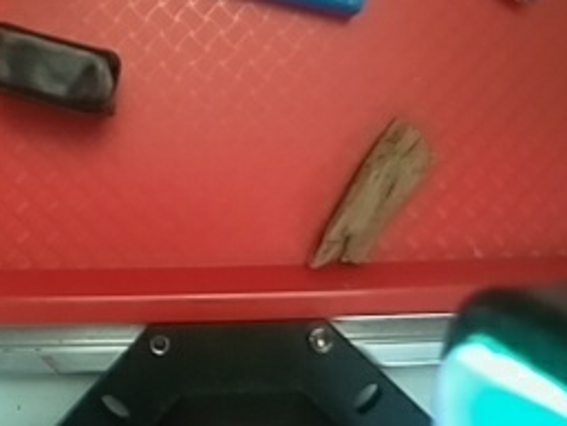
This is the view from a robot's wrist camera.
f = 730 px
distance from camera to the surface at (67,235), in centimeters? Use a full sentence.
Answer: Measured from the camera, the surface at (67,235) is 29.4 centimeters away.
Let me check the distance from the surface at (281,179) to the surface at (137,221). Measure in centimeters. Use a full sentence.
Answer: The actual distance between the surface at (281,179) and the surface at (137,221) is close to 6.2 centimeters.
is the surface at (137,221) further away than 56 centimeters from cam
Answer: no
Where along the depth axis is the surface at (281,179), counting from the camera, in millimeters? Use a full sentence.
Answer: Looking through the camera, the surface at (281,179) is about 308 millimeters away.
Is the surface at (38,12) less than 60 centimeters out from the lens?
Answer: yes
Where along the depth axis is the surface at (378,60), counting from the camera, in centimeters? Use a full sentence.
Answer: The surface at (378,60) lies at roughly 31.2 centimeters from the camera.
